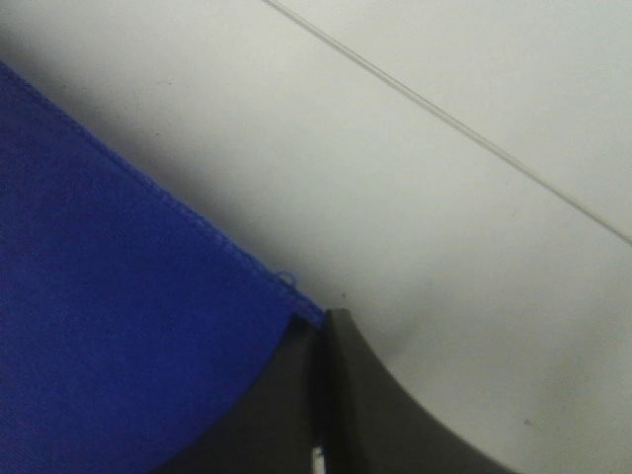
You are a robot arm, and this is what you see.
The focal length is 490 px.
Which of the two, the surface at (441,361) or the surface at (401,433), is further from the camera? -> the surface at (441,361)
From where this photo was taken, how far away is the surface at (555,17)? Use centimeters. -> 22.3cm
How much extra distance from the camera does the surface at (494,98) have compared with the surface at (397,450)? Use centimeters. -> 14.7cm
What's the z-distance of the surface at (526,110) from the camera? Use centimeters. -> 21.1cm
